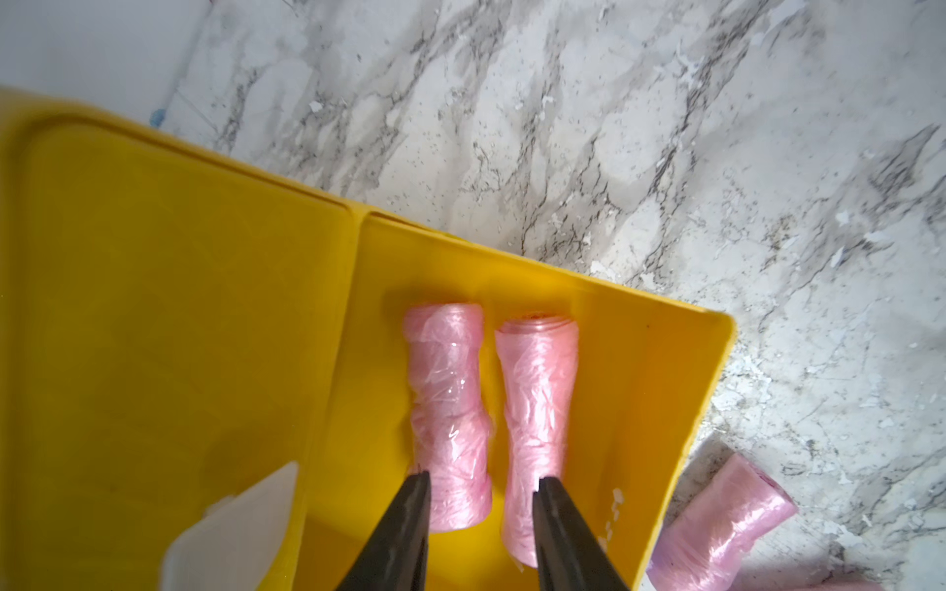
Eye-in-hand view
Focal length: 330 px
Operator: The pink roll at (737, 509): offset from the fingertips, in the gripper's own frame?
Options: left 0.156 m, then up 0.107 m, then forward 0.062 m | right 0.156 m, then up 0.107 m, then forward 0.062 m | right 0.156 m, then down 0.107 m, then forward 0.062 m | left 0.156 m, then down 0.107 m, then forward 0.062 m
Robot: right 0.156 m, then down 0.107 m, then forward 0.062 m
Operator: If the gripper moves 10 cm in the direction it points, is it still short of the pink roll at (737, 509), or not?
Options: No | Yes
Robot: No
